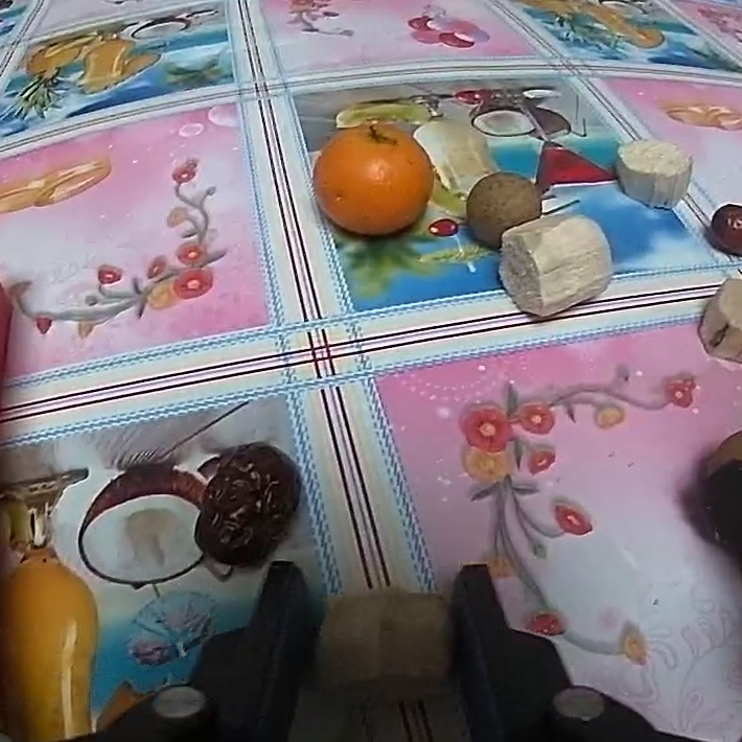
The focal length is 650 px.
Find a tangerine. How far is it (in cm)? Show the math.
Location: (372, 179)
Edge pixels: (314, 196), (432, 162)
Size in pixels = sqrt((432 - 314)^2 + (196 - 162)^2) = 123 px
Real size: about 3.5 cm
Depth = focal length * real size / size in pixels = 650 * 3.5 / 123 = 18.5 cm
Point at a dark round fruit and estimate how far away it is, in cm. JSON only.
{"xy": [245, 502], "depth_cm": 12.2}
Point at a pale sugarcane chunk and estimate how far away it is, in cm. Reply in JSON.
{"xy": [380, 641], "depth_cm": 10.8}
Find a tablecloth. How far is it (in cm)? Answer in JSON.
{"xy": [137, 230], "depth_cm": 19.3}
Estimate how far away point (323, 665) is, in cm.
11.0
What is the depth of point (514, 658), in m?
0.090
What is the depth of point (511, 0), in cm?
32.3
